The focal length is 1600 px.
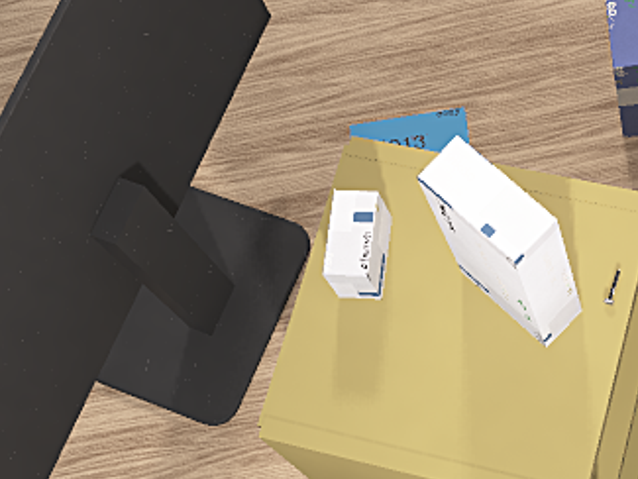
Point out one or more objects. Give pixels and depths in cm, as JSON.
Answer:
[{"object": "box", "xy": [503, 240], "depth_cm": 96.5}]

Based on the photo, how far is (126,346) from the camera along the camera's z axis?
1.61m

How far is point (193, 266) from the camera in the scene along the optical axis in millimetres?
1498

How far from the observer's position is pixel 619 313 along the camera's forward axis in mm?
1128

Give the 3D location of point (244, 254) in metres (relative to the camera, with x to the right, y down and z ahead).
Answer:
(-0.074, 0.015, 1.613)

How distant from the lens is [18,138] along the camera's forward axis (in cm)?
120.9

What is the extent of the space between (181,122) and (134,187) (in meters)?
0.11

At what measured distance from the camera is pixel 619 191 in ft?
3.80

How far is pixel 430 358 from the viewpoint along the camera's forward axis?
1150 millimetres

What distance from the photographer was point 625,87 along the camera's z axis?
1462 millimetres

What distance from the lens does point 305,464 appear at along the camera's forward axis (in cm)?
122.6

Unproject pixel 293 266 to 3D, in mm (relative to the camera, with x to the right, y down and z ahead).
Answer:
(-25, 26, 1596)
